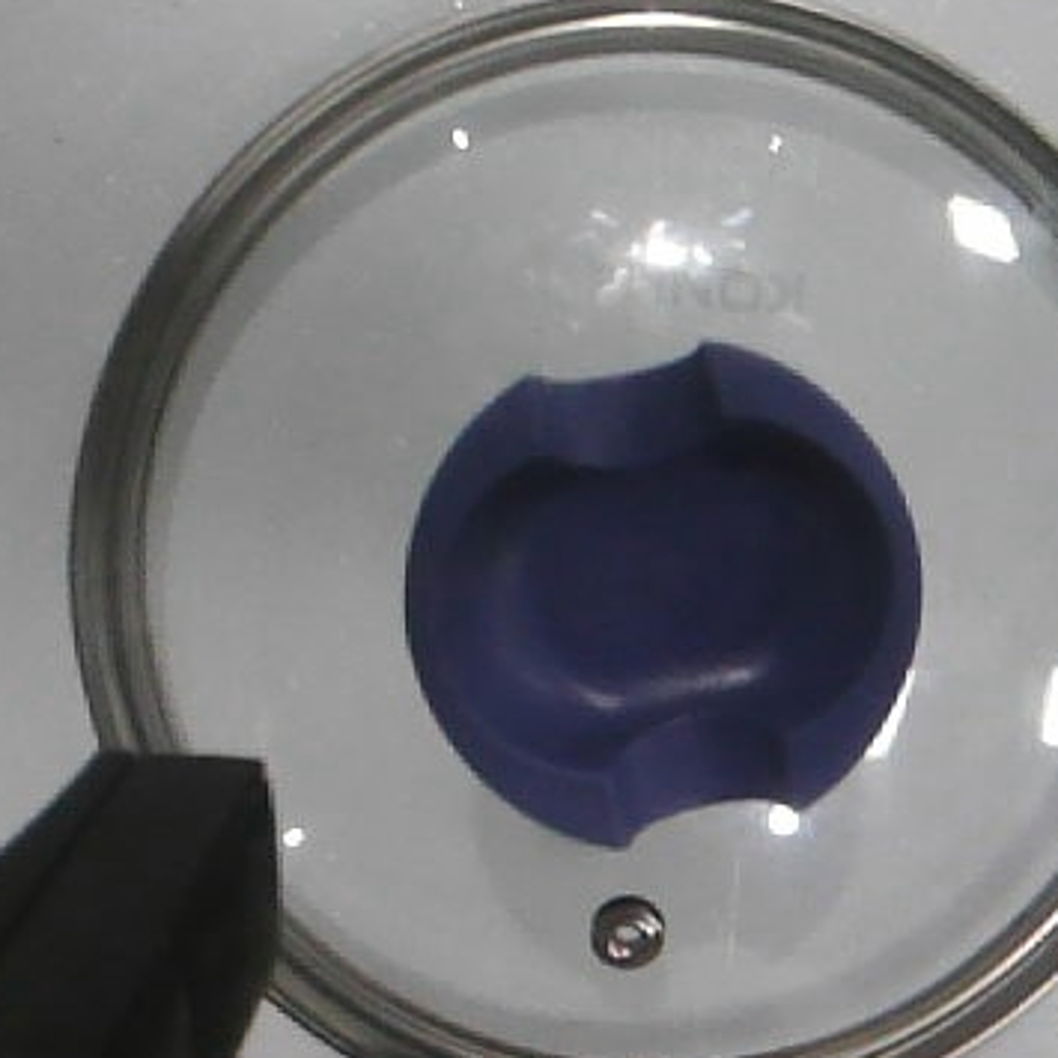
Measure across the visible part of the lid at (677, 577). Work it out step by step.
True span ~ 17.7 cm
Edge pixels: (341, 79), (984, 1032)
Span in pixels = sqrt((984 - 341)**2 + (1032 - 79)**2) = 1150 px
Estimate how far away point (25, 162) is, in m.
0.226
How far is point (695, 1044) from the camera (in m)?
0.232
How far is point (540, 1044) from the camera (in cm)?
23.1
